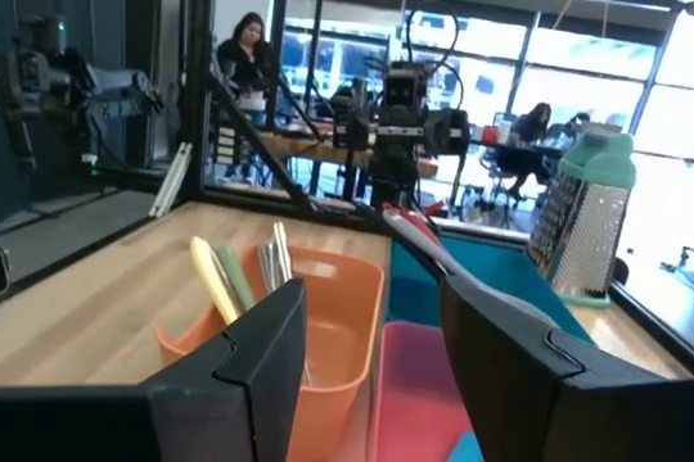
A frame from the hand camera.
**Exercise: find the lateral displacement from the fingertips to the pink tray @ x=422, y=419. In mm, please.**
55 millimeters to the right, roughly.

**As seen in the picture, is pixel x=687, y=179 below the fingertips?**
No.

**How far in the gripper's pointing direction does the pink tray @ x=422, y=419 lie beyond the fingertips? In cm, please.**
Still 16.6 centimeters.

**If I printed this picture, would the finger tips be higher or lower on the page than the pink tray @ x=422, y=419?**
In the picture, the finger tips appear higher than the pink tray @ x=422, y=419.

